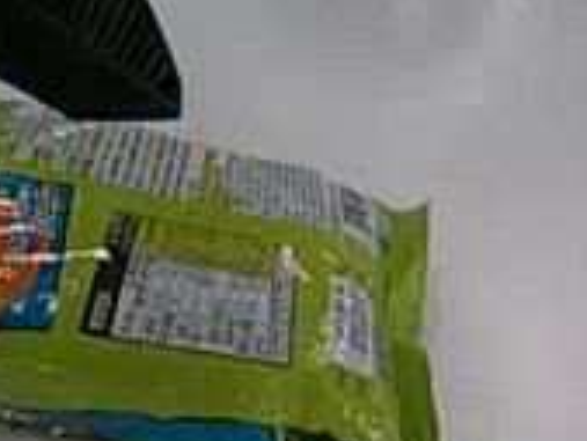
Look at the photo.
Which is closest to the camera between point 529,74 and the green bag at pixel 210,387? the green bag at pixel 210,387
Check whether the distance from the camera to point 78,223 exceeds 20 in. nope
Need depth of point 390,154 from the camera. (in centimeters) 44.8 cm
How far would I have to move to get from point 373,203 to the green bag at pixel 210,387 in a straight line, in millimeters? 144 mm
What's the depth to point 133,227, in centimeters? 28.4 cm
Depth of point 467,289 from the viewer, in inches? 15.3 in
